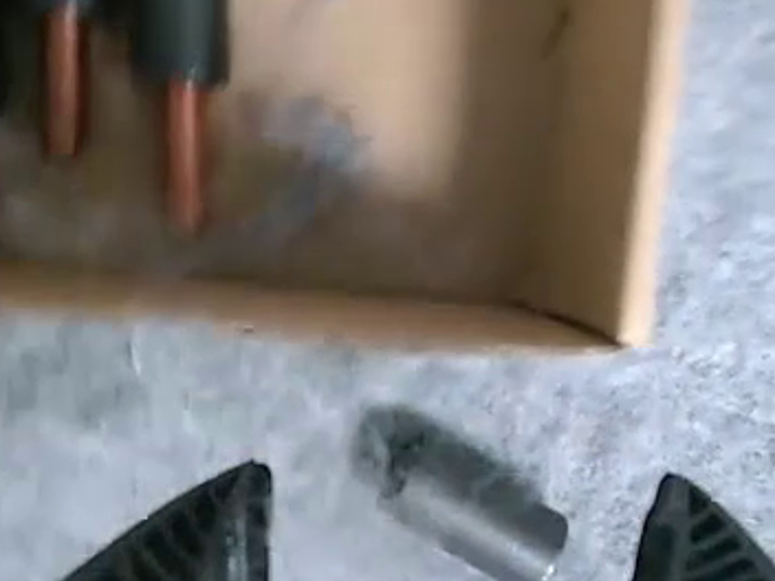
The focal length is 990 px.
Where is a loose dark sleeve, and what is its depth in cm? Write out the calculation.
Position in the image: (461, 498)
Endpoints: (357, 433), (557, 556)
Size in the image = √((557 - 357)² + (556 - 433)²) = 235 px
Actual size ≈ 4.5 cm
Depth = focal length · actual size / size in the image = 990 · 4.5 / 235 = 19.0 cm
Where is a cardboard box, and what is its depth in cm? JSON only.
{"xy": [621, 69], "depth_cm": 16.5}
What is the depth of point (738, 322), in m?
0.205
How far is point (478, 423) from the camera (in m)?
0.201
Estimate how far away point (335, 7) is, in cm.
19.6
